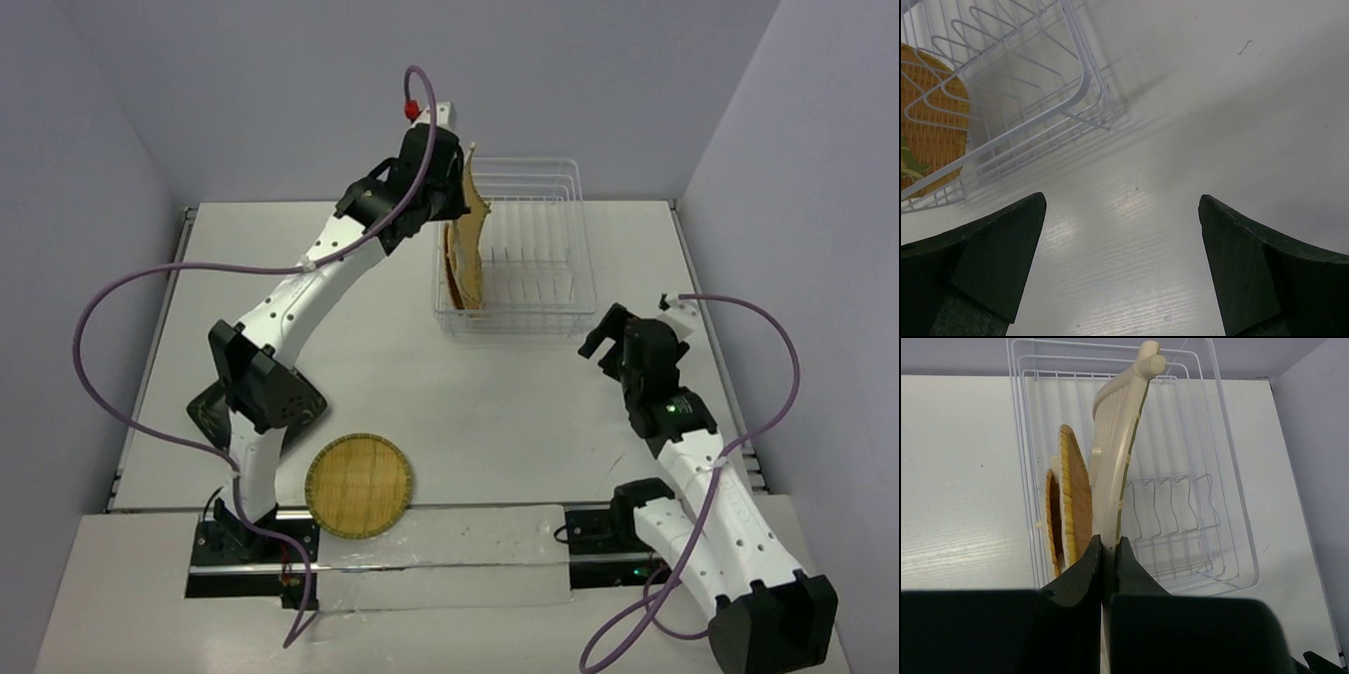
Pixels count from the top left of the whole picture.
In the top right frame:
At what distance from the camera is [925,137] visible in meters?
0.304

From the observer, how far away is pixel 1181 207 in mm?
275

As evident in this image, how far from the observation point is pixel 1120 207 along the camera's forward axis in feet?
0.968

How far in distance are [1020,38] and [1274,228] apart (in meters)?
0.379

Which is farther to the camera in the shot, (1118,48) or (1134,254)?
(1118,48)

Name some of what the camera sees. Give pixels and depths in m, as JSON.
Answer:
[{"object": "orange plate", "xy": [933, 133], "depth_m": 0.312}]

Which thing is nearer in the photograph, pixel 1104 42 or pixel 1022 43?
pixel 1104 42

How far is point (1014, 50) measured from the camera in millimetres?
368

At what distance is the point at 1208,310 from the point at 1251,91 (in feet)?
0.700

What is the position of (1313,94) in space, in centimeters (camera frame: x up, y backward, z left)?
(6.5, -24.8, -16.6)

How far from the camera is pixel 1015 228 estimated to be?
113mm

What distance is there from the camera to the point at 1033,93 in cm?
34.9

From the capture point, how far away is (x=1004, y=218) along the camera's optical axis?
0.106 metres

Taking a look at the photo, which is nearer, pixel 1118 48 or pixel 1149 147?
pixel 1149 147

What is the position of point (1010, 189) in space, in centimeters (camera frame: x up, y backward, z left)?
(-2.9, -34.6, 15.3)

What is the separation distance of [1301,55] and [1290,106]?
51mm

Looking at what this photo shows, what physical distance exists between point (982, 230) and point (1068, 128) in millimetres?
245

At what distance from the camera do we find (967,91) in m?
0.389
